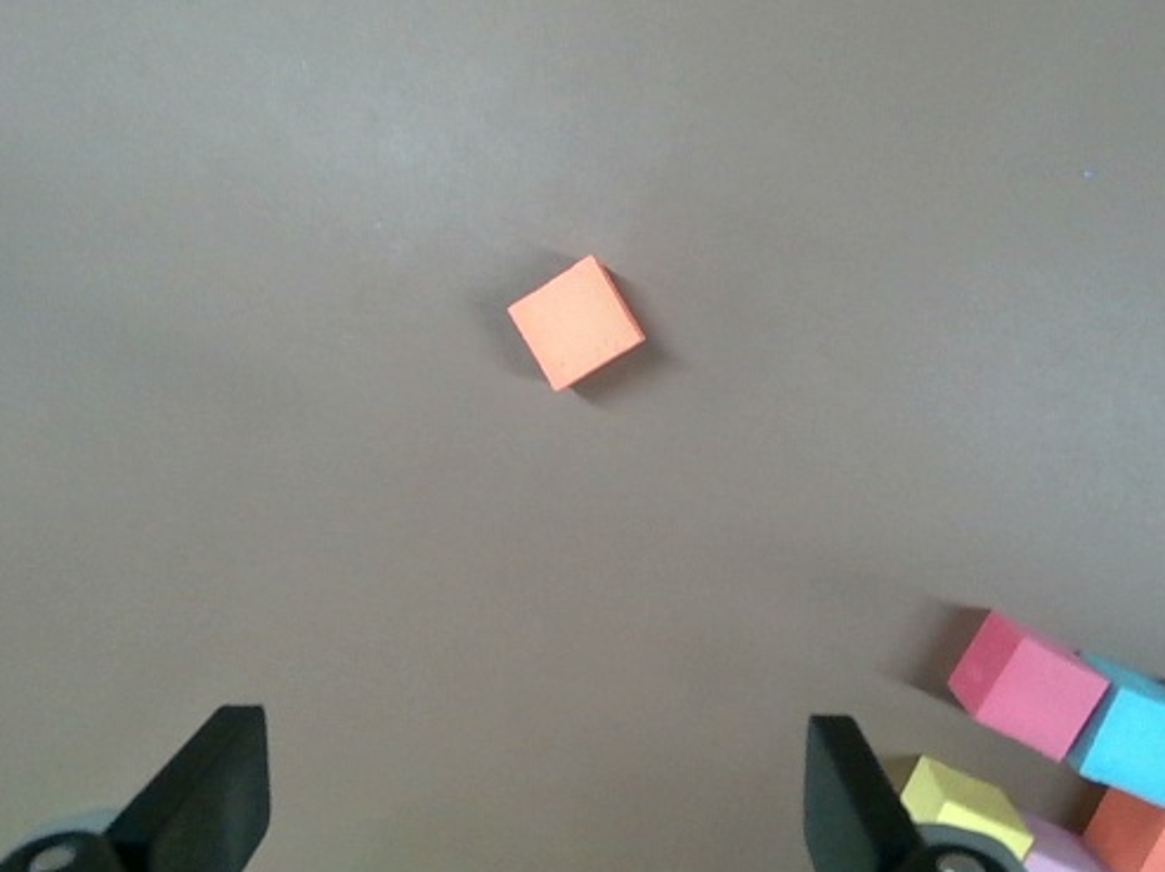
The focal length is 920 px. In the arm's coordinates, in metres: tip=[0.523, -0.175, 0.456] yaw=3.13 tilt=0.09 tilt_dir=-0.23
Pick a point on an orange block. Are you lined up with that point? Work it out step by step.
Orange block: pixel (575, 322)
Going straight down, the gripper lands at: (640, 461)
Offset right in the image: about -0.036 m
Offset up in the image: about 0.093 m
Image right, in the arm's axes = (cos(yaw), sin(yaw)) = (cos(3.13), sin(3.13)) = (-1.000, 0.012)
Image up, in the arm's axes = (-sin(yaw), cos(yaw)) = (-0.012, -1.000)
Move = offset right * image right + offset up * image up = -0.036 * (-1.000, 0.012) + 0.093 * (-0.012, -1.000) = (0.035, -0.093) m
Goal = tip + move = (0.523, -0.175) + (0.035, -0.093) = (0.558, -0.268) m
Distance to move = sqrt(0.035^2 + (-0.093)^2) = 0.099 m
Lined up (within 0.02 m)? 0.099 >= 0.02, so no
